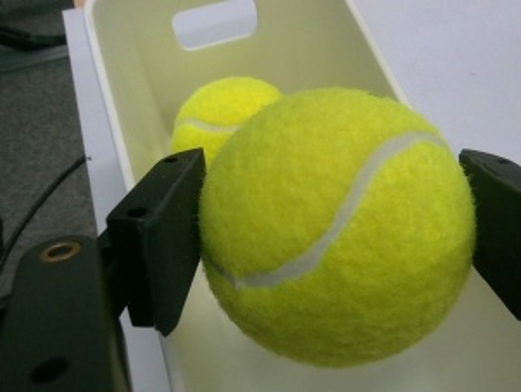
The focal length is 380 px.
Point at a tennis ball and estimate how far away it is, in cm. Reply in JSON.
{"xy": [338, 209], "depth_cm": 7.5}
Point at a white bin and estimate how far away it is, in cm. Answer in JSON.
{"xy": [321, 49], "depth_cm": 17.3}
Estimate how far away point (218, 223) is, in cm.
8.6
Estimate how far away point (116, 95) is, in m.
0.133
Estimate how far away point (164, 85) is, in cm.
19.1
